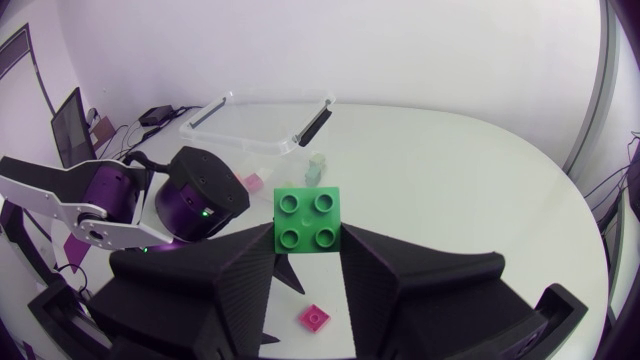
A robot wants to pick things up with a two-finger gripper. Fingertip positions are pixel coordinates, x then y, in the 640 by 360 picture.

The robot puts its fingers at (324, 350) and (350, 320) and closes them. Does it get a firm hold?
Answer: No

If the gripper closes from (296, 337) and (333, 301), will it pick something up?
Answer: Yes

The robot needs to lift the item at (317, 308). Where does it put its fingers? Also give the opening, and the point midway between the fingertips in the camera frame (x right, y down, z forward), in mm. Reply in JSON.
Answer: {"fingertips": [[302, 308], [330, 331]], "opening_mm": 55, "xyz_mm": [7, 216, 273]}

